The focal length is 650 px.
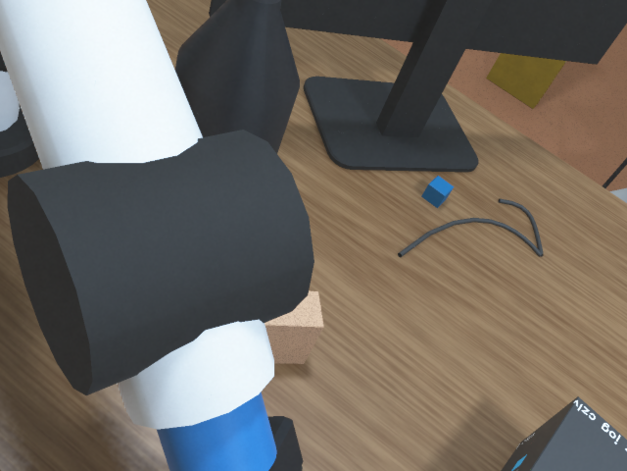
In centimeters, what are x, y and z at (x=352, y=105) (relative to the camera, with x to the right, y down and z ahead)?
(5.2, -17.2, 86.0)

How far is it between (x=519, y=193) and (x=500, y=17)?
0.232 meters

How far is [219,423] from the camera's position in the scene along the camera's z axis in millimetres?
301

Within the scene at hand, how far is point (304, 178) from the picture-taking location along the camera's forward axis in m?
0.758

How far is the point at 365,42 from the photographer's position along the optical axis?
991 millimetres

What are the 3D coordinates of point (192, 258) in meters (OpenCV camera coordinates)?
(-0.048, 0.009, 0.262)

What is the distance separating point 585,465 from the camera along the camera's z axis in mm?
495

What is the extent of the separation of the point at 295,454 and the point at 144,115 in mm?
204

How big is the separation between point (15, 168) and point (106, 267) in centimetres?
44.9

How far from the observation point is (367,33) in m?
0.735

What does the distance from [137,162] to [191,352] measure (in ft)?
0.275

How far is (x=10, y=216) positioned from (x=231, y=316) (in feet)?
0.362

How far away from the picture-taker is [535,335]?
27.68 inches

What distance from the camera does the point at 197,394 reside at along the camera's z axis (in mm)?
285

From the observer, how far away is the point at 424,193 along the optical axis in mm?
790

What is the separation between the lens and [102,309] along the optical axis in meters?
0.244

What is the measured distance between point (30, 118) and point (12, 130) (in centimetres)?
37.6

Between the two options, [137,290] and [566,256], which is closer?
[137,290]

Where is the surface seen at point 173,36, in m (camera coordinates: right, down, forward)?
(-0.182, -0.259, 0.859)
